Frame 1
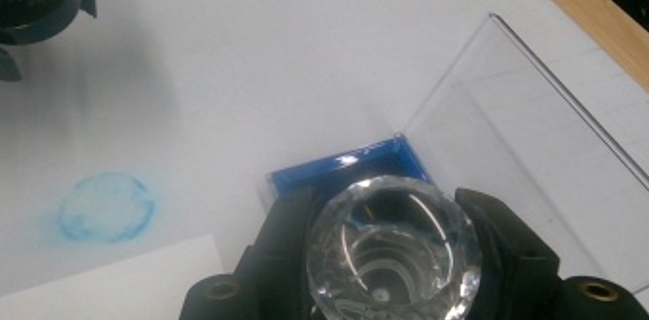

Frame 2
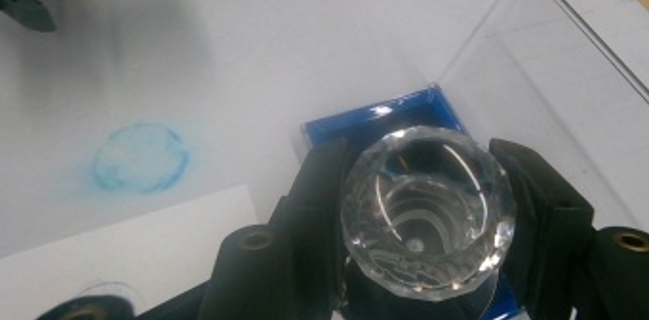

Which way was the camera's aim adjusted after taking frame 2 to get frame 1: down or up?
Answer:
up
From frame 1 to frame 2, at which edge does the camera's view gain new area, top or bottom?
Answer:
bottom
